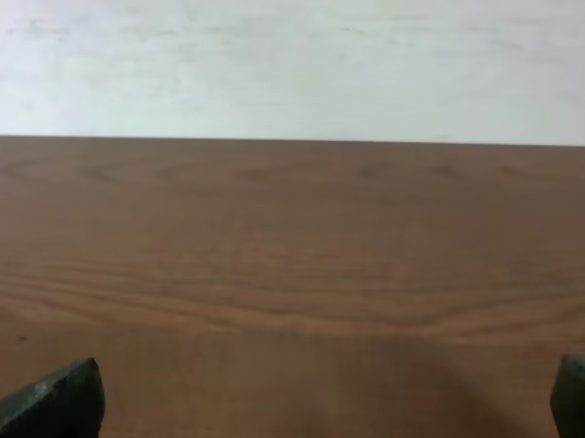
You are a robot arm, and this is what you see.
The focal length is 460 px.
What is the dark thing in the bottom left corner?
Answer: a gripper finger
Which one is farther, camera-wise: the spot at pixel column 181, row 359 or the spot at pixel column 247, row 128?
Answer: spot at pixel column 247, row 128
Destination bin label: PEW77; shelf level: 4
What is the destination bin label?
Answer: PEW77
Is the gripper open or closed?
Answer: The gripper is open.
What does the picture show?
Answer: A brown wood-grain surface with a pale, faintly marked surface beyond it, and two dark gripper fingertips at the bottom corners.
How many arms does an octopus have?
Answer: An octopus has eight arms.
